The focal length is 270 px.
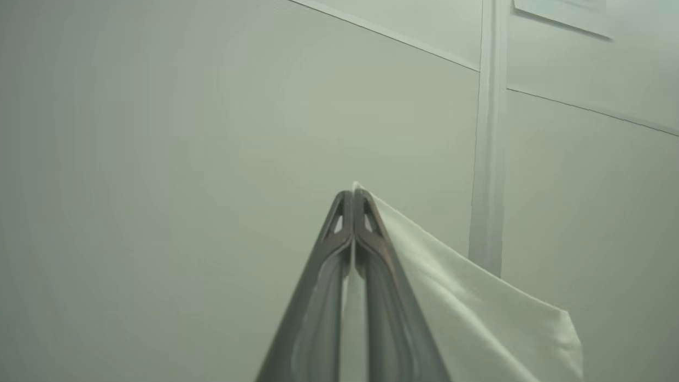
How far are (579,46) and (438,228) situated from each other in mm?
571

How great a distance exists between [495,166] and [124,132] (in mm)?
628

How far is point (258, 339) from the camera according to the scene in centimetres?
38.2

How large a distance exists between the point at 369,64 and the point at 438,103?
14.3 centimetres

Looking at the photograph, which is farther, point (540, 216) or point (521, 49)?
point (521, 49)

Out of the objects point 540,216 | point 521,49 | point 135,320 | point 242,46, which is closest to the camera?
point 135,320

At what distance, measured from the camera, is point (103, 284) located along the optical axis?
35.3cm

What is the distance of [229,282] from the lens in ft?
1.282

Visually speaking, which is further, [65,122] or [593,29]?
[593,29]

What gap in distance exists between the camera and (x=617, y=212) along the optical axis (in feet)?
1.739

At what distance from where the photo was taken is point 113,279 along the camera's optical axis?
1.175 feet

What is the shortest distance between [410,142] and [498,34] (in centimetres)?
33.8

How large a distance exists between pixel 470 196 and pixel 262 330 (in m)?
0.406

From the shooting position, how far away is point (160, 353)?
35.0 centimetres

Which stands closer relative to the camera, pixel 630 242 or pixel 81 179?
pixel 81 179

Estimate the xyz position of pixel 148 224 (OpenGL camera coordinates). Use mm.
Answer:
(-272, -48, -380)

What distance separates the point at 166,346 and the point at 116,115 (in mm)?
332

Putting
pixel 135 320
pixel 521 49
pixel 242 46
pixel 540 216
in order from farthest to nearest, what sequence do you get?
pixel 521 49, pixel 540 216, pixel 242 46, pixel 135 320

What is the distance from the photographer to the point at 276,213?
1.372 feet

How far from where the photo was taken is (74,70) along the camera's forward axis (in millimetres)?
362

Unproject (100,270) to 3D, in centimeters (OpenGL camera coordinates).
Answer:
(-32.5, -10.9, -35.6)

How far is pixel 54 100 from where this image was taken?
35.6 centimetres

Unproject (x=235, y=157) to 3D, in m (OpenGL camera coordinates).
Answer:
(-0.159, 0.052, -0.411)
